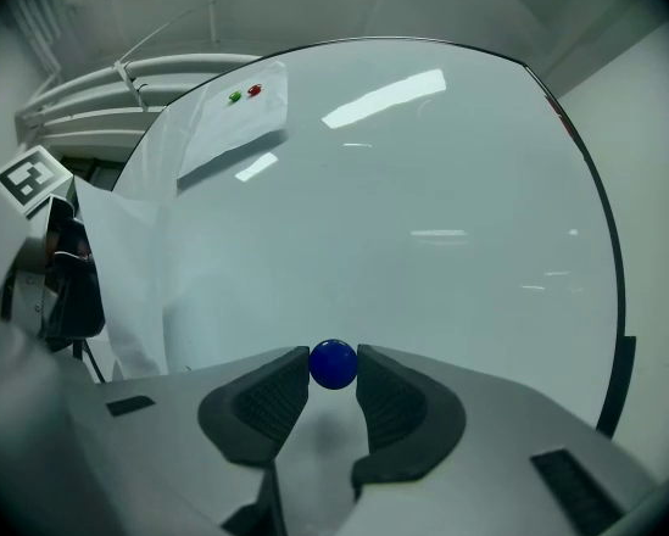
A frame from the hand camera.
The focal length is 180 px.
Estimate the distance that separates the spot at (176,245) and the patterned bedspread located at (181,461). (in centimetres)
Not found
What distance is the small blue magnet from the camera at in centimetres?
10.1 centimetres
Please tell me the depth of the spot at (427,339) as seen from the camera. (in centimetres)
12.3 centimetres
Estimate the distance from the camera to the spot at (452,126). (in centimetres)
15.5 centimetres
